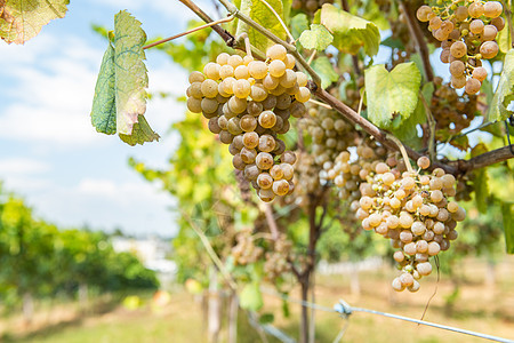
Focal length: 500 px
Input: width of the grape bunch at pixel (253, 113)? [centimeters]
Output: 8.5 centimeters wide.
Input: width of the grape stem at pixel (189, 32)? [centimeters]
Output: 0.3 centimeters wide.
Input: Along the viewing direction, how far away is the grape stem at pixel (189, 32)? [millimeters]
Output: Roughly 398 millimeters.
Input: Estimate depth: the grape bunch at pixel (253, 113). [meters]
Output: Approximately 0.402 meters.
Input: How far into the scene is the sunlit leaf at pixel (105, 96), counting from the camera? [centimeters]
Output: Around 40.5 centimeters.
